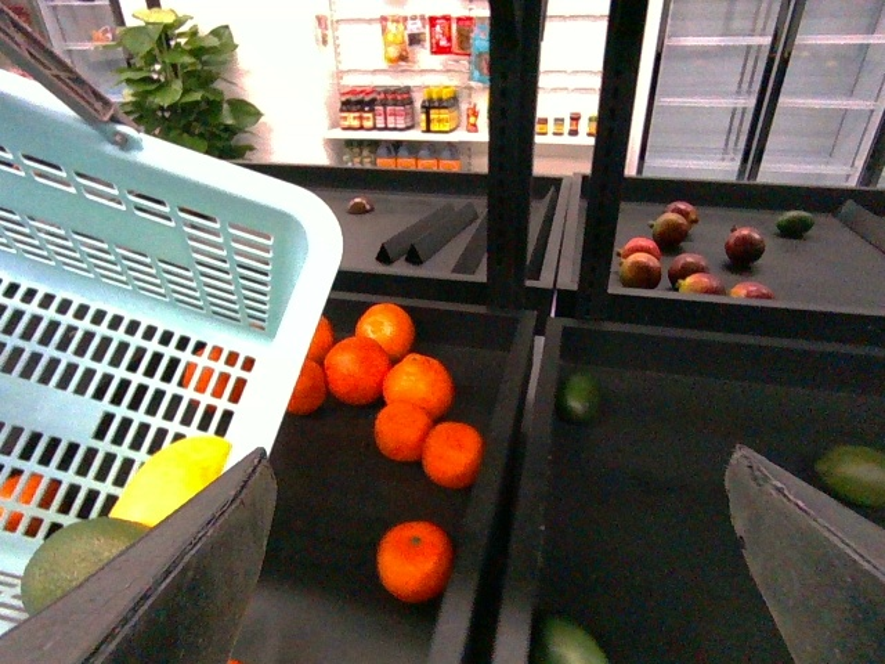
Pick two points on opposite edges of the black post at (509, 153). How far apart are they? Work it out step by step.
Physical size ≈ 6.2 cm
Edges: (488, 153), (532, 154)
Size in pixels = √((532 − 488)² + (154 − 153)²) = 44 px
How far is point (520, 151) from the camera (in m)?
0.752
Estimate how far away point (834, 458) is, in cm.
64.3
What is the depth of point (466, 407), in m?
0.752
